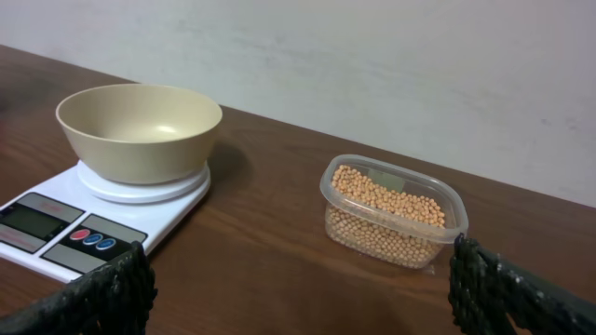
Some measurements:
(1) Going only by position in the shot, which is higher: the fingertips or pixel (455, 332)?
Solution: the fingertips
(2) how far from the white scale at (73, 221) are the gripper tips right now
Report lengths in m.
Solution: 0.289 metres
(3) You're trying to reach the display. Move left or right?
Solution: left
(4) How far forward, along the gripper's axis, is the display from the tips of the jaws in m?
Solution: 0.161 metres
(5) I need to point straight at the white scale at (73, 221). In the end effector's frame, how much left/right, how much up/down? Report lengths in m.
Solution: left 0.215 metres; down 0.098 metres
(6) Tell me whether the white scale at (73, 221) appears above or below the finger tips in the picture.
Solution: above
